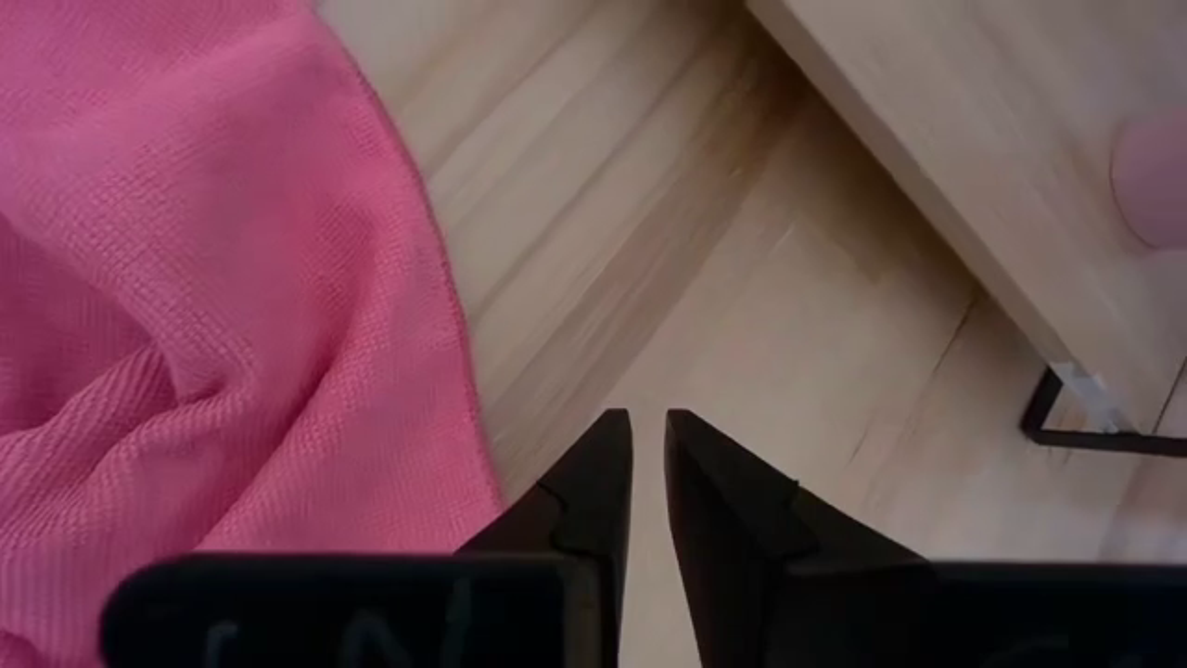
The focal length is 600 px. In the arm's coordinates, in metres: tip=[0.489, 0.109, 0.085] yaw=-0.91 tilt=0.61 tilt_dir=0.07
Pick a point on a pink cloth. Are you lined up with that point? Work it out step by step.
Pink cloth: pixel (242, 414)
Spot straight below the gripper: (529, 439)
Error right in the picture: about -0.078 m
Error up in the picture: about 0.007 m
Picture right, in the arm's axes = (cos(yaw), sin(yaw)) = (cos(-0.91), sin(-0.91)) = (0.614, -0.790)
Picture up, in the arm's axes = (-sin(yaw), cos(yaw)) = (0.790, 0.614)
Move = error right * picture right + error up * picture up = -0.078 * (0.614, -0.790) + 0.007 * (0.790, 0.614) = (-0.042, 0.066) m
Goal = tip + move = (0.489, 0.109) + (-0.042, 0.066) = (0.447, 0.175) m
Length of the move = sqrt((-0.042)^2 + 0.066^2) = 0.078 m
Lined up (within 0.02 m)? 0.078 >= 0.02, so no
